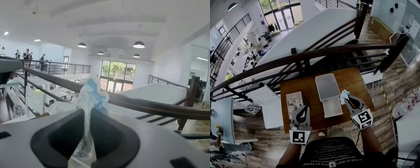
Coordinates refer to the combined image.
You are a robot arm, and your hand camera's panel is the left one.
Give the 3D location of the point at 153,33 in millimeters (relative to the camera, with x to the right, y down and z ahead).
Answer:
(3224, -2968, 4614)

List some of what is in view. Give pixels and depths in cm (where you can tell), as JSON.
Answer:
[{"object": "pouch", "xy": [89, 93]}, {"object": "railing", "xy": [160, 107], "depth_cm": 53.8}]

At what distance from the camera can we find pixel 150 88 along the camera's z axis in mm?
1926

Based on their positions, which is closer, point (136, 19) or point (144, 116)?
point (144, 116)

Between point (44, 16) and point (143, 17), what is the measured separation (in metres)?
5.536

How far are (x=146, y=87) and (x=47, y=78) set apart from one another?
197.9 centimetres

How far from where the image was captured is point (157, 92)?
187.8 centimetres

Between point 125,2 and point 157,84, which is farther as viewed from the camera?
point 125,2

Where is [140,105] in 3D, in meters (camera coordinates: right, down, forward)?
(0.240, 0.147, 0.570)

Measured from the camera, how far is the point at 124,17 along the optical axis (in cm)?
359.4

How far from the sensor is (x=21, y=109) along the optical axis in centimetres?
109.9

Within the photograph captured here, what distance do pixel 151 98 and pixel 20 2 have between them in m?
6.257

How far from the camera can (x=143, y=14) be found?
3065mm

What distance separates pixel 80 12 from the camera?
3.298m

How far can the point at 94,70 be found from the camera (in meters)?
7.935

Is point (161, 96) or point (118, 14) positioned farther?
point (118, 14)

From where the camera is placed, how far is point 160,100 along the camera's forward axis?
186.3 centimetres

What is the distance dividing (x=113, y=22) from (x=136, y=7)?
1636 millimetres
